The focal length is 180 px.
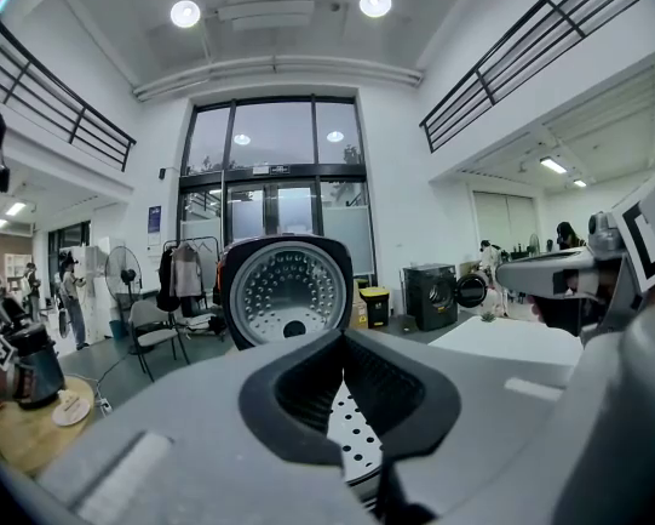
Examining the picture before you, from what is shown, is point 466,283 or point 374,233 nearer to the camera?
point 466,283

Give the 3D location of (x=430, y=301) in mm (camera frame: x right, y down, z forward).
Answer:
(1325, 531, 2167)

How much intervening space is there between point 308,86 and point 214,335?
15.401ft

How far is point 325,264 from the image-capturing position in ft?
1.210

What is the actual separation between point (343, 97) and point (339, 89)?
25.1 centimetres

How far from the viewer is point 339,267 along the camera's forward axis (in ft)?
1.231

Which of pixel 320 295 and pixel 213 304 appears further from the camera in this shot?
pixel 213 304

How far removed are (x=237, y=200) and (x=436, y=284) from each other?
3.323 m

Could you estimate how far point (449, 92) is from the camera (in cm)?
186.9

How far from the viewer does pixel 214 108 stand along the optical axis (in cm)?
266.3

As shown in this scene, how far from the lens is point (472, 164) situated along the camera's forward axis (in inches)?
99.54

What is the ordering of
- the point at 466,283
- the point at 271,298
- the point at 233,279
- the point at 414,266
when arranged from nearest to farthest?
the point at 233,279
the point at 271,298
the point at 466,283
the point at 414,266

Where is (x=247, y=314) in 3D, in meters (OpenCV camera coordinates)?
(-0.148, 0.099, 0.326)

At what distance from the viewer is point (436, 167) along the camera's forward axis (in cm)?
262.2

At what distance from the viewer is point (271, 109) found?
2.820 m

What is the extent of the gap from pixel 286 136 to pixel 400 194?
7.727 feet

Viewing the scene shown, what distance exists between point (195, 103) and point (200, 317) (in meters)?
4.153

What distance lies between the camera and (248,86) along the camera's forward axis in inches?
95.00

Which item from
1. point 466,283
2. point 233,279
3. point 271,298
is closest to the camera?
point 233,279

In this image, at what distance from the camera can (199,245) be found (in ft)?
8.486

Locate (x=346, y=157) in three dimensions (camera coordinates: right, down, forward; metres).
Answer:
(0.345, -1.957, 3.038)

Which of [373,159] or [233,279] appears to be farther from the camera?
[373,159]

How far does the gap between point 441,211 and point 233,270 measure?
365.7cm
